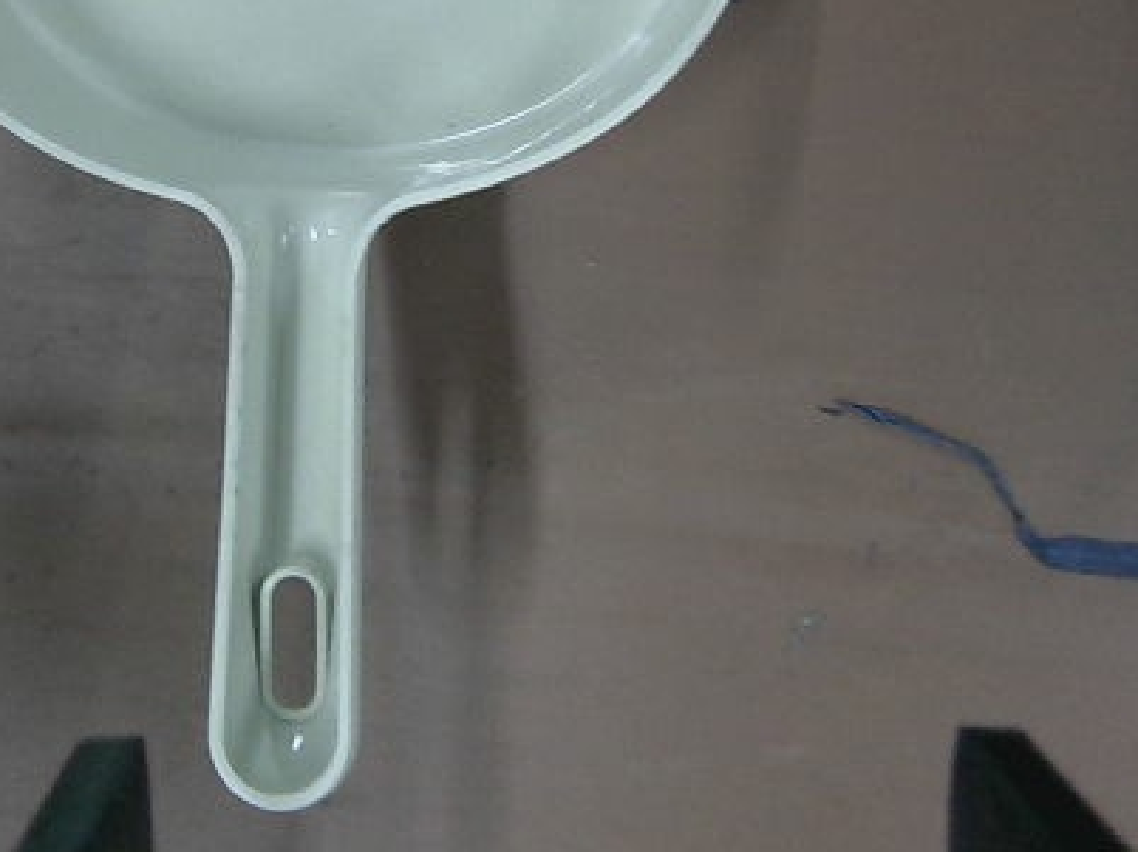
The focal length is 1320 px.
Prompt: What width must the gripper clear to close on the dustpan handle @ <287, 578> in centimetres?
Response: 2.9 cm.

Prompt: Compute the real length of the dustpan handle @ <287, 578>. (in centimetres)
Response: 12.8 cm.

